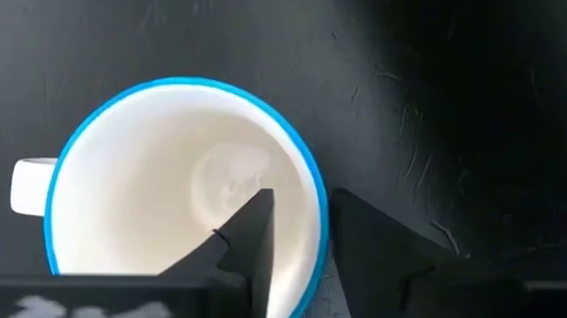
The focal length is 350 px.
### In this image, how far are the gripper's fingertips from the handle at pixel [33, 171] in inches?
3.6 inches

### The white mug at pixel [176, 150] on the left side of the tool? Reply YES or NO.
YES

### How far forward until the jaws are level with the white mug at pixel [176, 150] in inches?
1.3 inches

